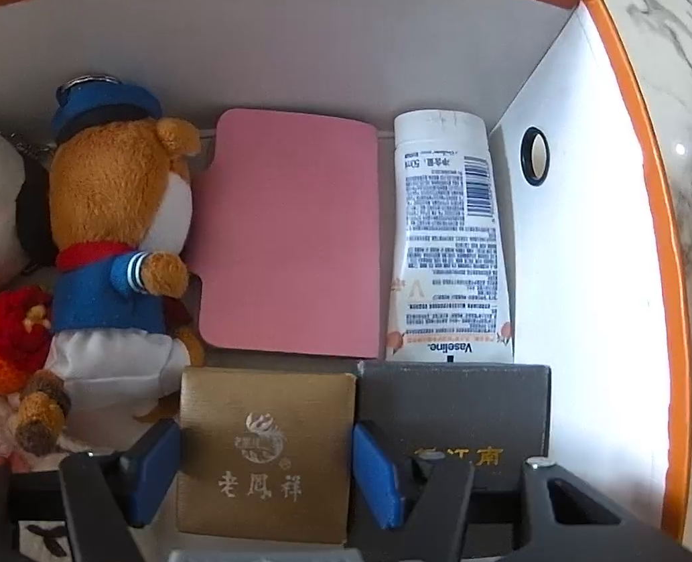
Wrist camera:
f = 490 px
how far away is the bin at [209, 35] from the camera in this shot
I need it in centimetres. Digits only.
15.6
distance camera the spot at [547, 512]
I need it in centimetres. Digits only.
7.0
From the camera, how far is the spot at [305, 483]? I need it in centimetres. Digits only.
12.8
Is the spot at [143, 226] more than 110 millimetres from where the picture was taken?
yes
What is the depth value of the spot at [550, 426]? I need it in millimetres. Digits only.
180
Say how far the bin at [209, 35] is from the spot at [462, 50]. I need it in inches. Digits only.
3.6
